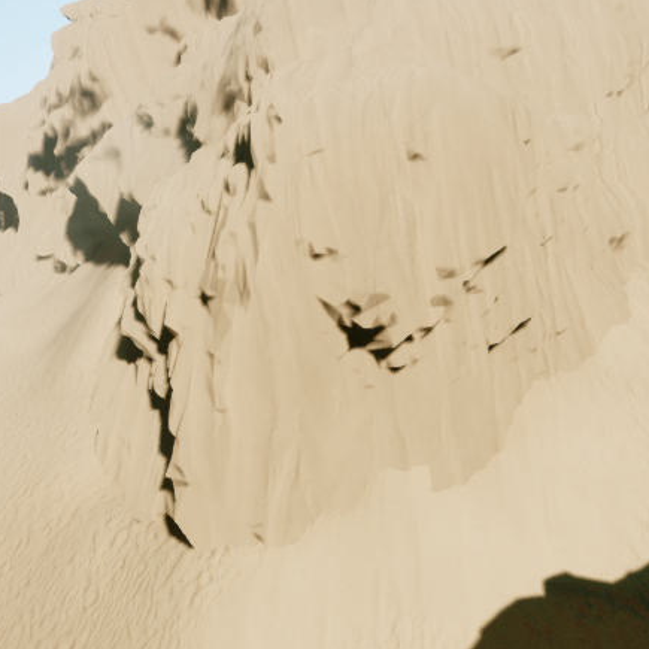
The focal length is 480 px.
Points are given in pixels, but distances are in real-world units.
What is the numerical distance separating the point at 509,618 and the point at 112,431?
13.8m

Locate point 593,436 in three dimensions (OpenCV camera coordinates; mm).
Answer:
(8010, 3329, 15114)

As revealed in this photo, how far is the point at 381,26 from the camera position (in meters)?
22.7

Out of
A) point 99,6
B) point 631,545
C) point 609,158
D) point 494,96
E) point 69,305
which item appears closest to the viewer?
point 631,545

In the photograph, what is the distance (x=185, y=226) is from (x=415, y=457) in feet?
37.8

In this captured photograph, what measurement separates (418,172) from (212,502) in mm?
11009

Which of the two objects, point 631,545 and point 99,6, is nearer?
point 631,545

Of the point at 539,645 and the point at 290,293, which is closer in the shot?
the point at 539,645

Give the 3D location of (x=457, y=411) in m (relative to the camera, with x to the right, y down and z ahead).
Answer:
(3.79, 2.48, 14.27)

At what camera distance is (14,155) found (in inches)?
1919

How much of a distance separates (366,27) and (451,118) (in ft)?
34.1

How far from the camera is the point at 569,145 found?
70.5 feet

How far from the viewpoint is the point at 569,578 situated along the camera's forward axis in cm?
1244

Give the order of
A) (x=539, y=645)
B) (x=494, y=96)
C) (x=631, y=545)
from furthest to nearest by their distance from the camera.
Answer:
(x=494, y=96), (x=631, y=545), (x=539, y=645)

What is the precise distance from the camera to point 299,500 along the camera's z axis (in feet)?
42.3

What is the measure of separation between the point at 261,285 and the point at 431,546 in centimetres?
819

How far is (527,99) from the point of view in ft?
80.7

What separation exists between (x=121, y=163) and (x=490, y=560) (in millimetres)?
28663

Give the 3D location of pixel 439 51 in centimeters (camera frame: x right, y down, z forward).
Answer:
(551, -1329, 2309)

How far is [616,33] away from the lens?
29.8m

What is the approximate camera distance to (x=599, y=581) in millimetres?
12400

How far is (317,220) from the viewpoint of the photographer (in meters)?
13.9

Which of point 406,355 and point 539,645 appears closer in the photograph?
point 539,645
